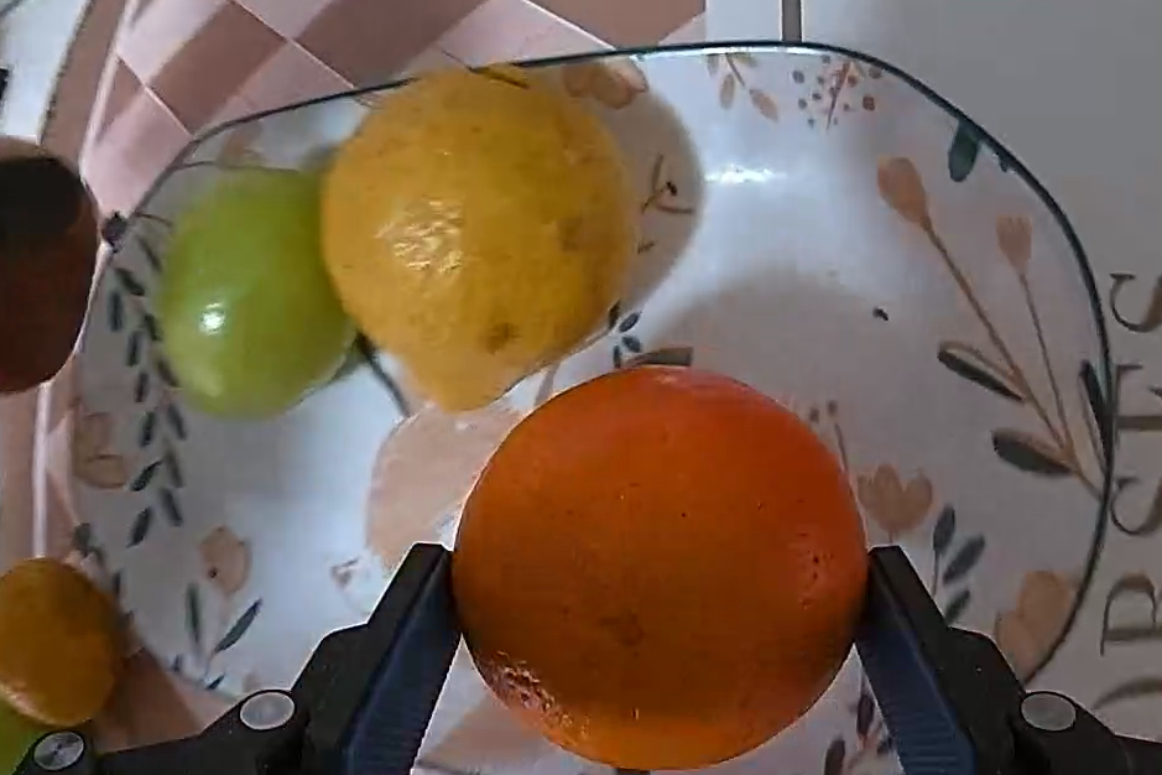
> Imagine a barrier running down the right edge of the frame. Which would be nearer to it sideways, the green apple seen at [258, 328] or the orange seen at [662, 540]?
A: the orange
B: the green apple
A: the orange
> If a lamp at the camera lit two equally pale objects, which would get less light, the green apple or the orange seen at [662, 540]?
A: the orange
B: the green apple
B: the green apple
> In the OpenGL convention, where the camera looks down the negative z axis, which object has the more negative z value, the green apple or the orange seen at [662, 540]?
A: the green apple
B: the orange
A: the green apple
> If the orange seen at [662, 540]'s image x-coordinate (increasing rightward) were mistakenly reported using the green apple's, would the value be too small or too large?
A: too small
B: too large
A: too small
> Suppose the gripper picks items starting from the bottom of the frame and working up. Which of the green apple or the orange seen at [662, 540] does it pick second?
A: the green apple
B: the orange
A: the green apple
